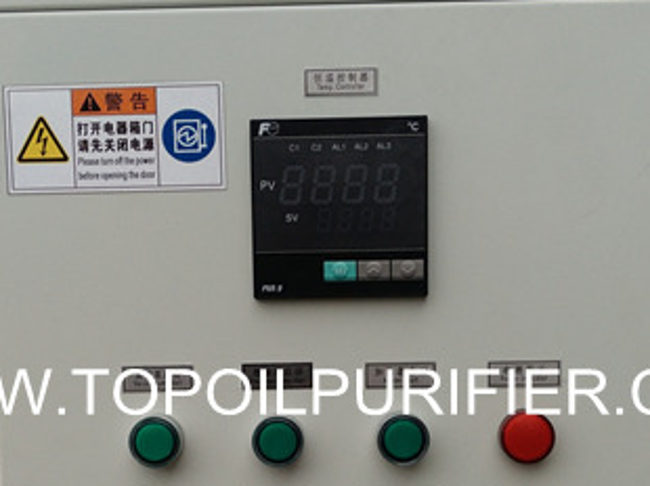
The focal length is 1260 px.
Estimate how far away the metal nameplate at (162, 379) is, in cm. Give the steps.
Edges: (119, 380), (194, 378)
Physical span ≈ 4.2 cm
Span in the image = √((194 − 119)² + (380 − 378)²) = 75 px
Distance from the camera = focal length × physical span ÷ span in the image = 1260 × 4.2 ÷ 75 = 70.6 cm
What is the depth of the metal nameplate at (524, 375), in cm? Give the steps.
Edges: (488, 375), (561, 375)
Physical span ≈ 4.1 cm
Span in the image = 561 − 488 = 73 px
Distance from the camera = focal length × physical span ÷ span in the image = 1260 × 4.1 ÷ 73 = 70.8 cm
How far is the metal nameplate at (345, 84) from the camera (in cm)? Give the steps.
Edges: (304, 83), (378, 81)
Physical span ≈ 4.1 cm
Span in the image = √((378 − 304)² + (83 − 81)²) = 74 px
Distance from the camera = focal length × physical span ÷ span in the image = 1260 × 4.1 ÷ 74 = 69.8 cm
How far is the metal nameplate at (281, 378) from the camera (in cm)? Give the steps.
Edges: (242, 374), (313, 374)
Physical span ≈ 3.9 cm
Span in the image = 313 − 242 = 71 px
Distance from the camera = focal length × physical span ÷ span in the image = 1260 × 3.9 ÷ 71 = 69.2 cm
